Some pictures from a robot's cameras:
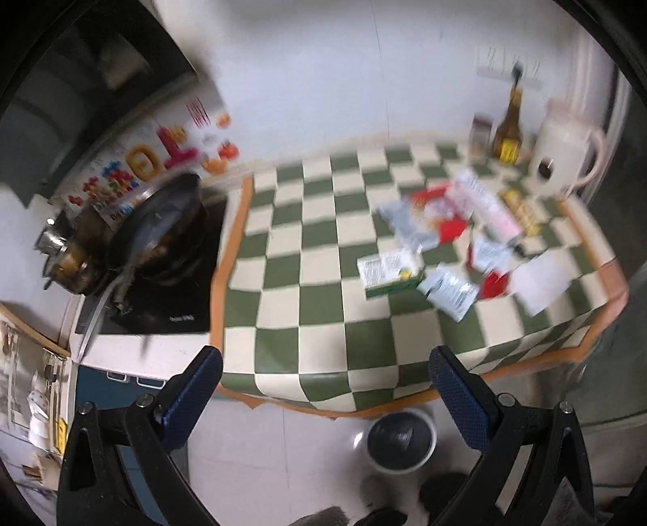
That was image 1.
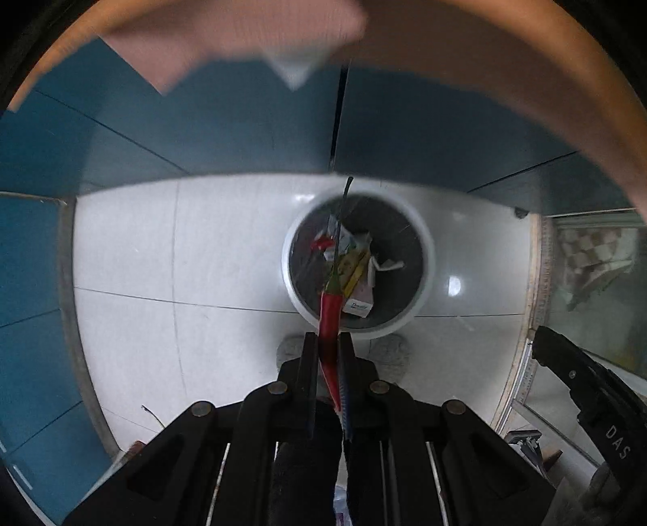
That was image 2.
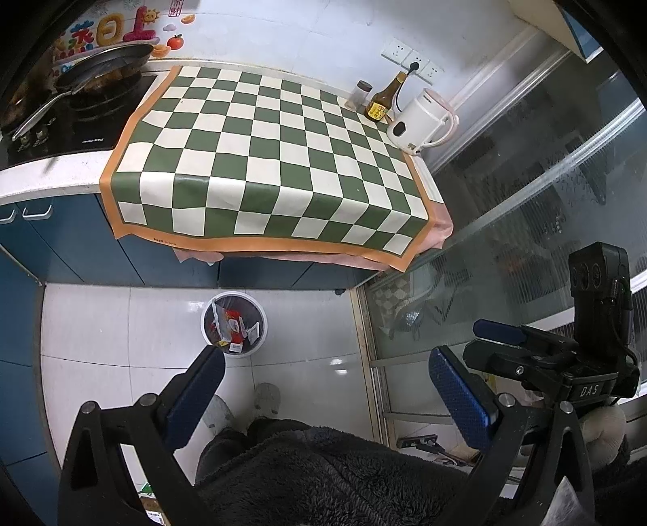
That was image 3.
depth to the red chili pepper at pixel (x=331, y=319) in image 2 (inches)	5.1
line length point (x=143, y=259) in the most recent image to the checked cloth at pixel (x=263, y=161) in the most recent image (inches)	20.5
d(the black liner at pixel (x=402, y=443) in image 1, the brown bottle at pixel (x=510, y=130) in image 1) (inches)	43.1
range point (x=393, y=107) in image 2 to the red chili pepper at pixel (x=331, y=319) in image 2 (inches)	9.7
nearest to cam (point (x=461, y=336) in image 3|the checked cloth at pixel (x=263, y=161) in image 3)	checked cloth at pixel (x=263, y=161) in image 3
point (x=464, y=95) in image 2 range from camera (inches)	6.7
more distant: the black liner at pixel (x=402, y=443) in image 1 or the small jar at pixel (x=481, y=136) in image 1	black liner
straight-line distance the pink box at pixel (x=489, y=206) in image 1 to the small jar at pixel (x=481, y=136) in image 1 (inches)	9.8
